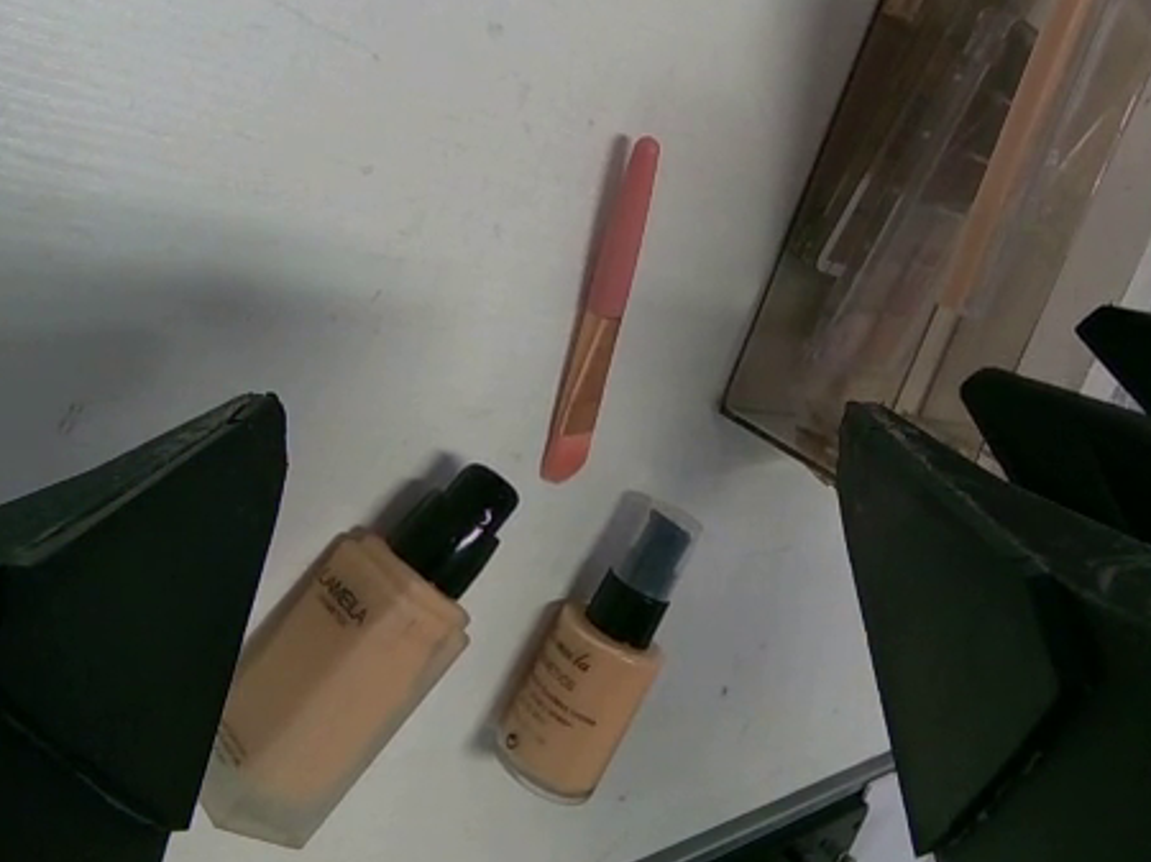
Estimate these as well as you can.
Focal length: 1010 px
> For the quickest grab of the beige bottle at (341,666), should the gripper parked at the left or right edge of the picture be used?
left
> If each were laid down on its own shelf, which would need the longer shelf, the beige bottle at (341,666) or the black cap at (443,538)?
the beige bottle
